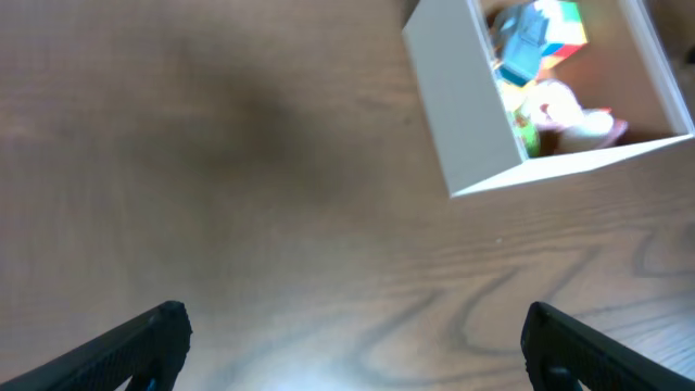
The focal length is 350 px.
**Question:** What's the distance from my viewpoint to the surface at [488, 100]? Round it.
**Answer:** 26 cm

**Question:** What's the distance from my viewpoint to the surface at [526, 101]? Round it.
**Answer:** 33 cm

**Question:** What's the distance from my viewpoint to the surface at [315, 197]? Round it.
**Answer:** 30 cm

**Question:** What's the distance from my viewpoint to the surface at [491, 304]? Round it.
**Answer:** 32 cm

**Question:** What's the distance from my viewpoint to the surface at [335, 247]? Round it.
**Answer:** 30 cm

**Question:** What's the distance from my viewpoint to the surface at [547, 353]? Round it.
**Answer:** 9 cm

